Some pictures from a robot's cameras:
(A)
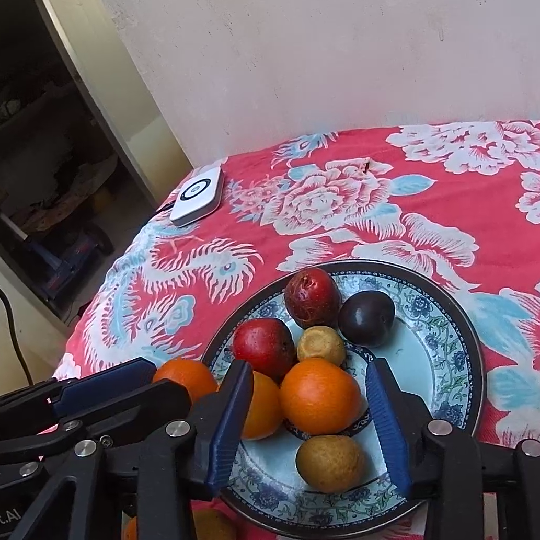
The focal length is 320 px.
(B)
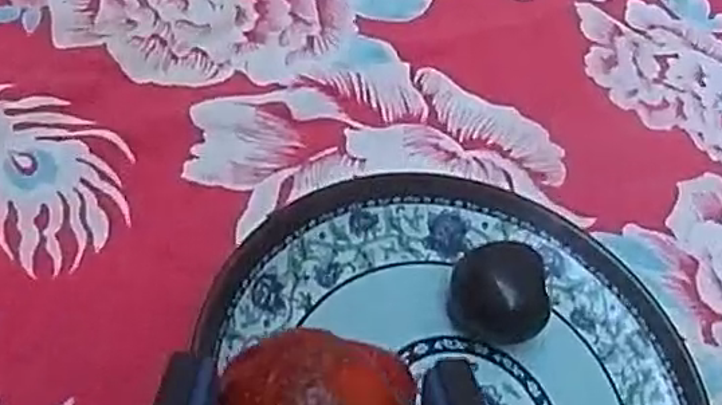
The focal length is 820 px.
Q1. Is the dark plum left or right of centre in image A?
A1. Right.

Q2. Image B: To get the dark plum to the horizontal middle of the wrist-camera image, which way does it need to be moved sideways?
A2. Left.

